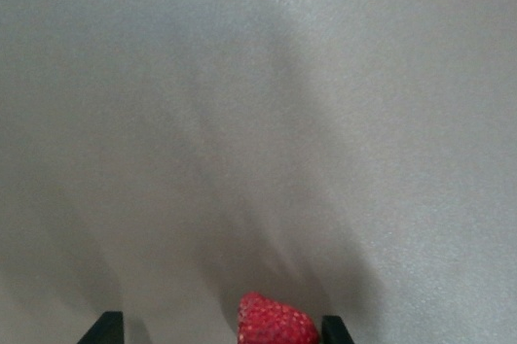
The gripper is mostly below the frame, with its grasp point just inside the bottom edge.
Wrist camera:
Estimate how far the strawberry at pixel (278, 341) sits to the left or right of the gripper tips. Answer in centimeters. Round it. 2 to the right
